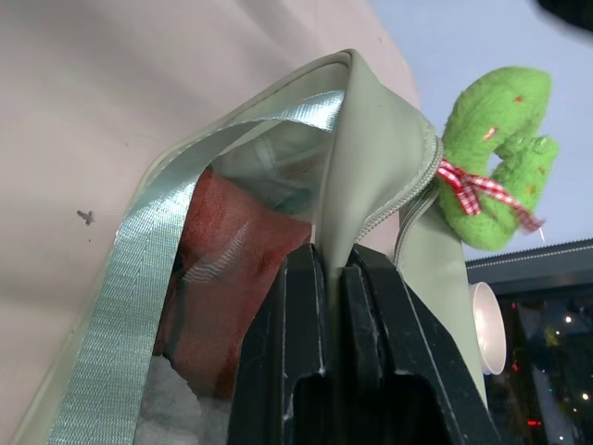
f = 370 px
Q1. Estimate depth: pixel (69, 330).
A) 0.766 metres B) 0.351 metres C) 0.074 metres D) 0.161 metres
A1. D

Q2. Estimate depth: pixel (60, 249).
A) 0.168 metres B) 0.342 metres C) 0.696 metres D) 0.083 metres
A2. A

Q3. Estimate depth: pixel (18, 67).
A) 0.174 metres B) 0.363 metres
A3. A

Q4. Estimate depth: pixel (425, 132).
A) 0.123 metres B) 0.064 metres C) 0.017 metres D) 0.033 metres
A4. A

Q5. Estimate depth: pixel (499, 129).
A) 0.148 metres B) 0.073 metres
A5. A

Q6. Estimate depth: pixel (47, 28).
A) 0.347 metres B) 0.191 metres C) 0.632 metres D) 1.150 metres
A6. B

